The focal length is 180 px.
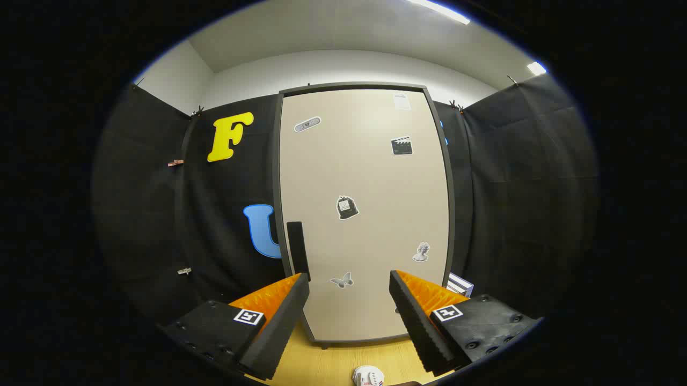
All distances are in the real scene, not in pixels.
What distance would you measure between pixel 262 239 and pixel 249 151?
0.499 meters

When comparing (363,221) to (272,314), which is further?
(363,221)

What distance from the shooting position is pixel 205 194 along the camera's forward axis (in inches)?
27.75

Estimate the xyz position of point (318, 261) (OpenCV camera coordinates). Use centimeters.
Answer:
(-4.9, 11.9, 27.8)

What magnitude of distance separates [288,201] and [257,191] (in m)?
0.571

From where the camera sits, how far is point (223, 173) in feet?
2.408

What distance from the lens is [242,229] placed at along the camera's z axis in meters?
0.723

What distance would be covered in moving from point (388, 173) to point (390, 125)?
4.09 inches

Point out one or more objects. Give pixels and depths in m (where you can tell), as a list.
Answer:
- white shoe (368, 377)
- tall beige shoe cabinet door (365, 214): 0.281 m
- wooden floor (333, 364)

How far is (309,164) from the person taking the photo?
0.923 ft

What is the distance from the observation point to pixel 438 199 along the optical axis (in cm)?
28.2

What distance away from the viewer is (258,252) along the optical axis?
0.724 m

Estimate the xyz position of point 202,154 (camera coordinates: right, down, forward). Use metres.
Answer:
(-0.828, -0.298, 0.715)

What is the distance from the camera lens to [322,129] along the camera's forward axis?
28.3 centimetres

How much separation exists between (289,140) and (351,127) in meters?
0.111

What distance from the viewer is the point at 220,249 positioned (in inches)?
27.24

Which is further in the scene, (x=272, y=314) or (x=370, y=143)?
(x=370, y=143)

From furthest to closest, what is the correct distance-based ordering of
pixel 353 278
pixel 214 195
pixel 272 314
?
1. pixel 214 195
2. pixel 353 278
3. pixel 272 314
